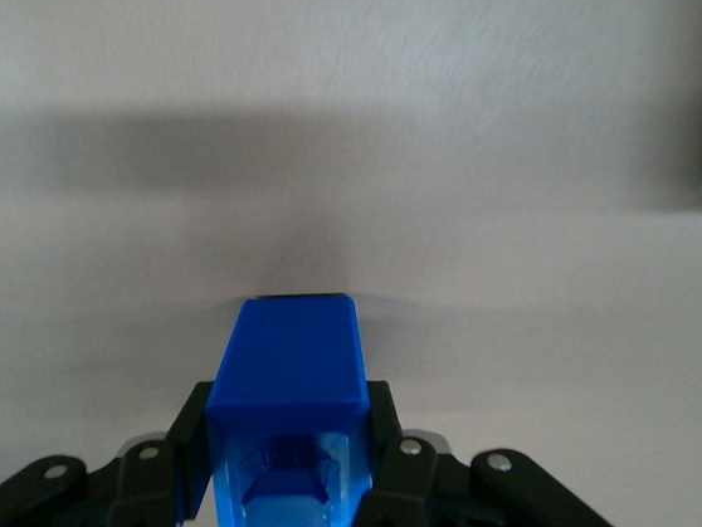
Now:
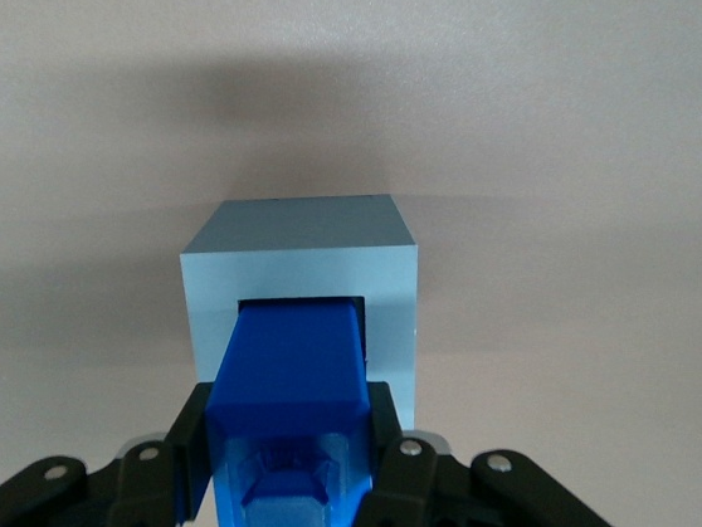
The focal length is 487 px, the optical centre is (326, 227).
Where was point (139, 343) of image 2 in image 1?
[568, 184]
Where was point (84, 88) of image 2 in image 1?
out of view
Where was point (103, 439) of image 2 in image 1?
[473, 341]
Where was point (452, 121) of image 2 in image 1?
out of view
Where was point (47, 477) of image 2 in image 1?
on the gripper
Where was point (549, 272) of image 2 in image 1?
out of view
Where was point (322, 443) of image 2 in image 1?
moved
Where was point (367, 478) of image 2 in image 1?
moved
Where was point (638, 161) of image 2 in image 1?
out of view
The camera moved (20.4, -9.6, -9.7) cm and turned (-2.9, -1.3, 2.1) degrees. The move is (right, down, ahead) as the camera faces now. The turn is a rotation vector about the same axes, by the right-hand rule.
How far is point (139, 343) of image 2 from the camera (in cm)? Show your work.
Same point in image 1: (568, 184)
Lens distortion: small
Without the rotation = (568, 184) rotated by (2.9, 1.3, -2.1) degrees = (581, 149)
Shift in x = 581 - 139 = 442 px
Pixels from centre = 581 - 326 = 255 px
Depth = (focal length * move right - pixels from centre * move ahead) / shift = (487 * 20.4 - 255 * (-9.7)) / 442 = (9934.8 - (-2473.5)) / 442 = 12408.3 / 442 = 28.1 cm
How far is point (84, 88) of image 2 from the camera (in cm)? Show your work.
Same point in image 1: out of view, so can't triangulate
Estimated depth ~ 24.0 cm
